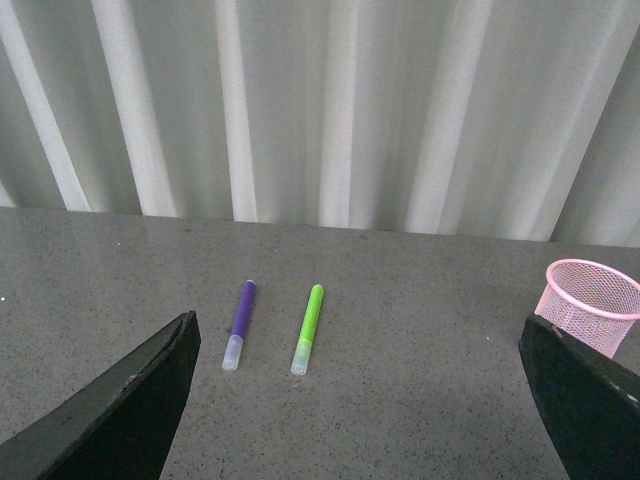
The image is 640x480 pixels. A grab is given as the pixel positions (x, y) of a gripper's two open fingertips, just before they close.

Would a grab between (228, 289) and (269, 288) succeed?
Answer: No

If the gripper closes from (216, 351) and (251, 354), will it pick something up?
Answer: No

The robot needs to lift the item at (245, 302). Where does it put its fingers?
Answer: [[226, 318], [258, 320]]

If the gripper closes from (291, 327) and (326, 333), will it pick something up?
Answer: Yes

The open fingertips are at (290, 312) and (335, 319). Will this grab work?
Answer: Yes

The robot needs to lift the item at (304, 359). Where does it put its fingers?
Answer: [[294, 323], [325, 327]]

